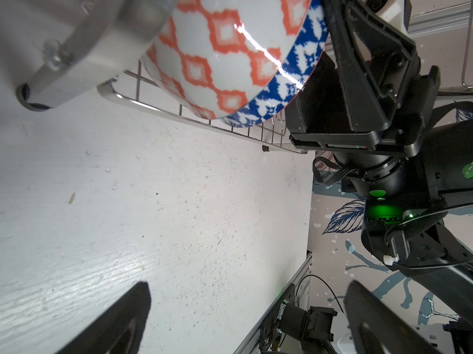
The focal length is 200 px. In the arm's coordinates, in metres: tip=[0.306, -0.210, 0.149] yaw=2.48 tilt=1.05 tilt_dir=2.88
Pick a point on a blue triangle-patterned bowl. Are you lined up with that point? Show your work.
Blue triangle-patterned bowl: pixel (296, 78)
Spot straight below the gripper: (102, 230)
Offset right in the picture ≈ 0.046 m
Offset up in the picture ≈ 0.100 m
Picture right, in the arm's axes = (cos(yaw), sin(yaw)) = (cos(2.48), sin(2.48)) = (-0.789, 0.614)
Picture up, in the arm's axes = (-sin(yaw), cos(yaw)) = (-0.614, -0.789)
Move = offset right × picture right + offset up × picture up = 0.046 × (-0.789, 0.614) + 0.100 × (-0.614, -0.789) = (-0.098, -0.051) m
New position = tip + move = (0.306, -0.210) + (-0.098, -0.051) = (0.208, -0.261) m
Distance to move = √((-0.098)² + (-0.051)²) = 0.110 m
Lined up (within 0.02 m)? 0.110 ≥ 0.02, so no
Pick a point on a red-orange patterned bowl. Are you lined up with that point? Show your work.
Red-orange patterned bowl: pixel (224, 46)
Spot straight below the gripper: (102, 230)
Offset right in the picture ≈ -0.003 m
Offset up in the picture ≈ 0.102 m
Picture right, in the arm's axes = (cos(yaw), sin(yaw)) = (cos(2.48), sin(2.48)) = (-0.789, 0.614)
Picture up, in the arm's axes = (-sin(yaw), cos(yaw)) = (-0.614, -0.789)
Move = offset right × picture right + offset up × picture up = -0.003 × (-0.789, 0.614) + 0.102 × (-0.614, -0.789) = (-0.060, -0.082) m
New position = tip + move = (0.306, -0.210) + (-0.060, -0.082) = (0.246, -0.292) m
Distance to move = √((-0.060)² + (-0.082)²) = 0.102 m
Lined up (within 0.02 m)? 0.102 ≥ 0.02, so no
